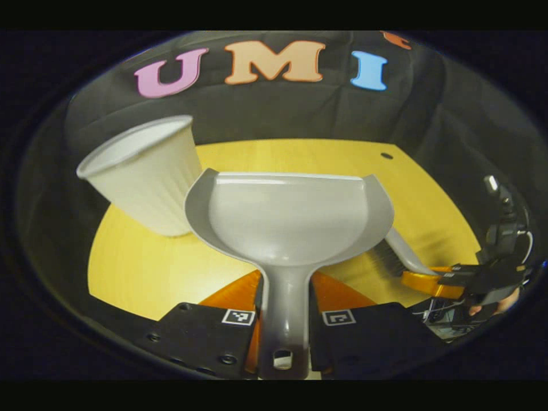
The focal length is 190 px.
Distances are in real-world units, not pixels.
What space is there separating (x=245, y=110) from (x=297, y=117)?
181 mm

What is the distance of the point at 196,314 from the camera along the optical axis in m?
0.07

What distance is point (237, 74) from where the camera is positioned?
41.6 centimetres

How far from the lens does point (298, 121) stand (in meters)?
0.57

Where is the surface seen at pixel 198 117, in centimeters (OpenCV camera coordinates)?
(-27.2, -34.7, 52.7)

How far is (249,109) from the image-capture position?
52.5 centimetres

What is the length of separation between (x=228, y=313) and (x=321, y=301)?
52 millimetres

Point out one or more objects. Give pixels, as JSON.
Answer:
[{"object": "grey dustpan", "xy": [289, 214]}, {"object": "white ribbed garbage bin", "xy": [146, 177]}]

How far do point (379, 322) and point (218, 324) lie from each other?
71 millimetres

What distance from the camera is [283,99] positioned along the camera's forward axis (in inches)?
19.60

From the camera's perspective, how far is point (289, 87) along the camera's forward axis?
0.46 m

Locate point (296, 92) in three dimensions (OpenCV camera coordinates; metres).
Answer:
(0.064, -0.421, 0.479)

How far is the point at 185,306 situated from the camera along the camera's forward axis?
73mm

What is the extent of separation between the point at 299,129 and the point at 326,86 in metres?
0.21

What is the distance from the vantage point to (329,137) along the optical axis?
62.4 cm
